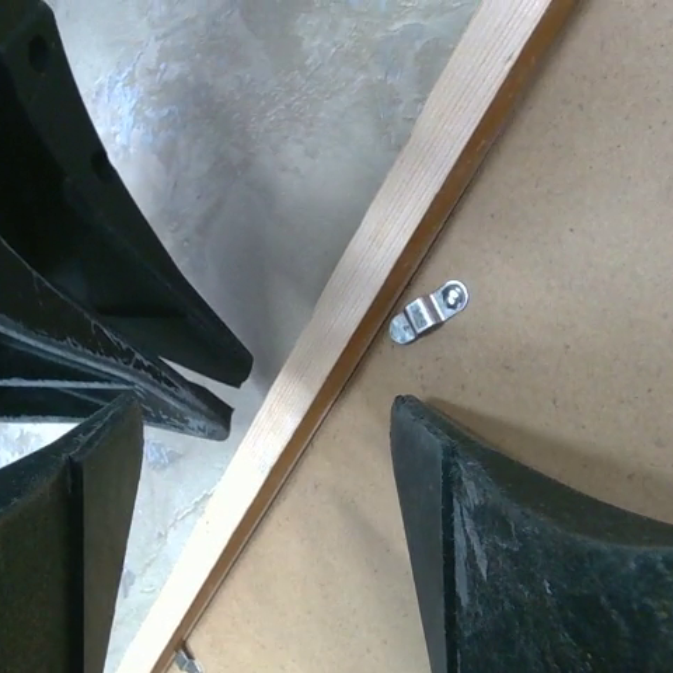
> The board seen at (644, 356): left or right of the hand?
Looks like right.
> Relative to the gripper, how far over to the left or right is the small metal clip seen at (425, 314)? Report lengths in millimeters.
Just about 40 millimeters to the right.
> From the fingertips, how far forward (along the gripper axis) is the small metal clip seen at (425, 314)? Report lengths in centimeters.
Around 2.1 centimeters forward.
